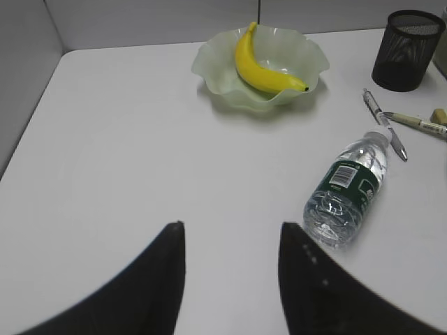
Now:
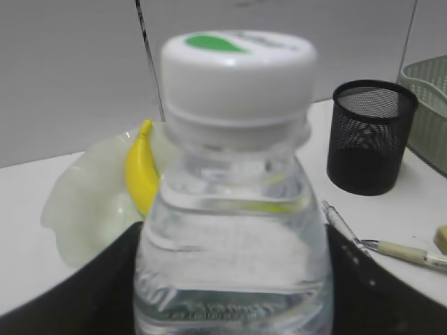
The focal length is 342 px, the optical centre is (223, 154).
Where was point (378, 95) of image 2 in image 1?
[420, 21]
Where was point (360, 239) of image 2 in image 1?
[382, 111]
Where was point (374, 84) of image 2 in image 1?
[420, 13]
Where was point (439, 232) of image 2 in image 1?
[434, 112]
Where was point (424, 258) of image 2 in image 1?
[419, 123]
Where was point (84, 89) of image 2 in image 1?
out of view
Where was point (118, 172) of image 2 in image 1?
[230, 55]
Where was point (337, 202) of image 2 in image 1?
[374, 92]
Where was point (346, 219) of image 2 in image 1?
[377, 102]
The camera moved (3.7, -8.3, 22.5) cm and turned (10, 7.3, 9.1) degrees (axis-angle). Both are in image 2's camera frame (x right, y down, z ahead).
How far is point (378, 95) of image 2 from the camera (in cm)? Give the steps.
In image 1: (420, 21)
Lens distortion: small
Without the rotation = (420, 21) rotated by (-10, -7.3, -9.1) degrees = (341, 69)
Shift in x = 341 - 378 = -37 px
Pixels from centre = 341 - 223 = 118 px
Depth = (focal length × move right - pixels from centre × move ahead) / shift = (342 × 3.7 - 118 × 22.5) / (-37) = (1265.4 - 2655) / (-37) = -1389.6 / (-37) = 37.6 cm
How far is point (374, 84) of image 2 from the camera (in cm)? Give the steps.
In image 1: (420, 13)
Lens distortion: small
Without the rotation = (420, 13) rotated by (-10, -7.3, -9.1) degrees = (339, 62)
Shift in x = 339 - 374 = -35 px
Pixels from centre = 339 - 223 = 116 px
Depth = (focal length × move right - pixels from centre × move ahead) / shift = (342 × 3.7 - 116 × 22.5) / (-35) = (1265.4 - 2610) / (-35) = -1344.6 / (-35) = 38.4 cm
